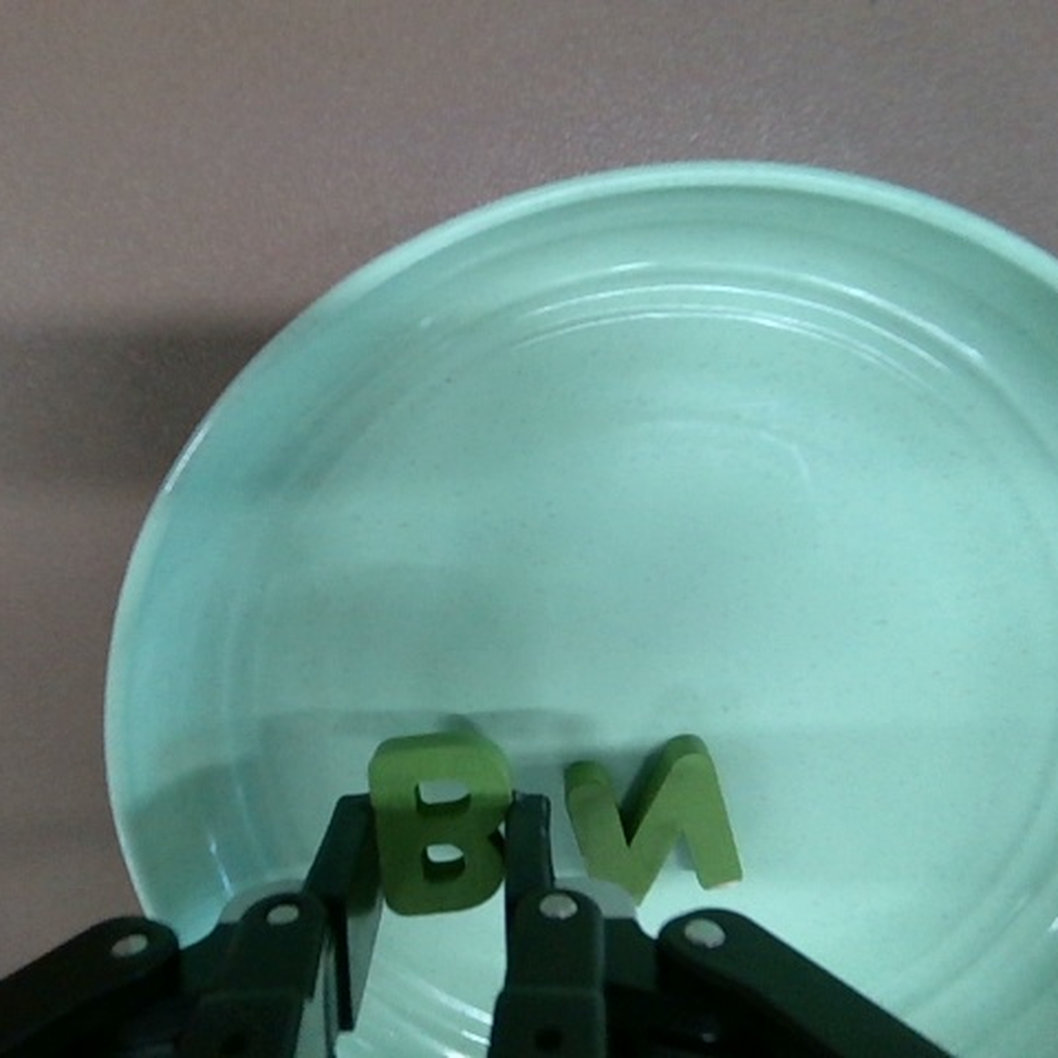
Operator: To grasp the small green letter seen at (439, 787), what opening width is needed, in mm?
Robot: 22 mm.
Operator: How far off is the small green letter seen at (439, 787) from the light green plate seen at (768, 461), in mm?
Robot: 84 mm.
